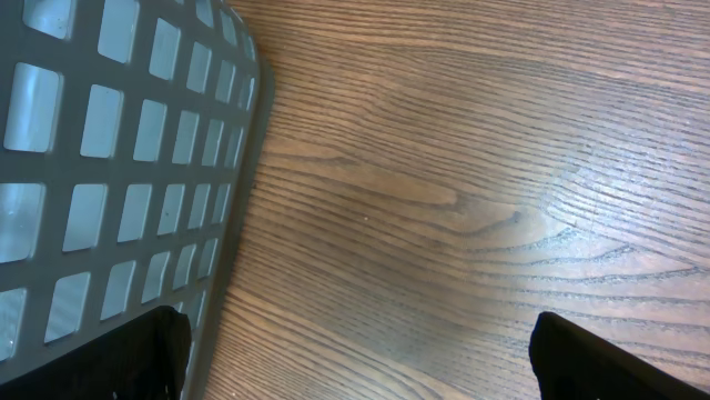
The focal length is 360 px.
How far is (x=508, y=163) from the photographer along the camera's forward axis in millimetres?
224

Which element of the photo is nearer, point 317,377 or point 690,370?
point 690,370

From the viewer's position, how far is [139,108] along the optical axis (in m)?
0.143

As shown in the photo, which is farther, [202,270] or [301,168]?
[301,168]

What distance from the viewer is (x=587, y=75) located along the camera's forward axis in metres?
0.210

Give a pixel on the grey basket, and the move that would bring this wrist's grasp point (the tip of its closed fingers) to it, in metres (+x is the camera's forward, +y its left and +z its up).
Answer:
[111,167], offset (0.043, 0.094, 0.047)

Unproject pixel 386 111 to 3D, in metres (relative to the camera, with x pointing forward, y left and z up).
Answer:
(0.246, -0.021, 0.061)

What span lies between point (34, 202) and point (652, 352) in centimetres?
29.8

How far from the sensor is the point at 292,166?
0.267 meters

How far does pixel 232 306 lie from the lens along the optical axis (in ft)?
0.932

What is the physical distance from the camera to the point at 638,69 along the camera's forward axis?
202mm

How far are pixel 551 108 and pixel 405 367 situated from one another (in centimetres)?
19.1

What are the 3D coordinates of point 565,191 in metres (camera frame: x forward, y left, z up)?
(0.214, -0.125, 0.006)

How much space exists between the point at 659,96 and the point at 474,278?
14.7 cm

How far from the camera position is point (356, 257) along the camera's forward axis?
253mm

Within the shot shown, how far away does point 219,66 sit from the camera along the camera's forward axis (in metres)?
0.185

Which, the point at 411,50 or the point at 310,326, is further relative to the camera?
the point at 310,326

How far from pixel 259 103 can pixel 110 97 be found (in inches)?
4.57
